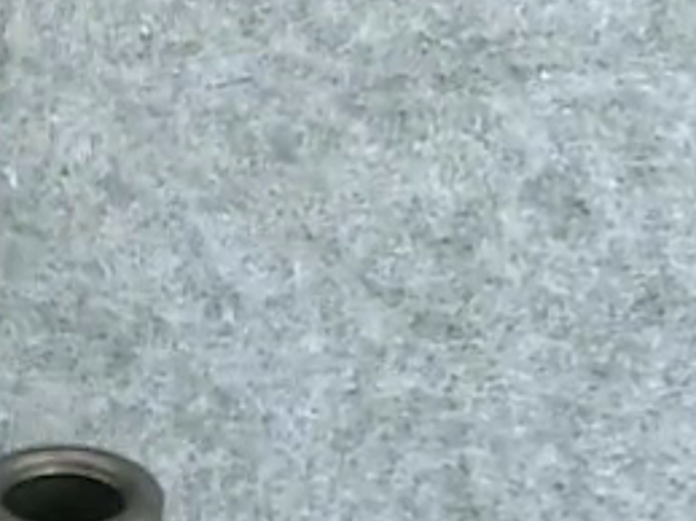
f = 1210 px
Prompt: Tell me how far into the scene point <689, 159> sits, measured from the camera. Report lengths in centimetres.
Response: around 20.9 centimetres

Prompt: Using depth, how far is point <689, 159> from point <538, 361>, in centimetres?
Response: around 4.4 centimetres

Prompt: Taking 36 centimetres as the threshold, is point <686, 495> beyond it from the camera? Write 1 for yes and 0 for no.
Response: 0

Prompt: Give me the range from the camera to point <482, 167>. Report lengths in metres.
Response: around 0.205 metres

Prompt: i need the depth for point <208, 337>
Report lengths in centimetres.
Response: around 18.8 centimetres

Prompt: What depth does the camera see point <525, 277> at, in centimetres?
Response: around 19.8 centimetres

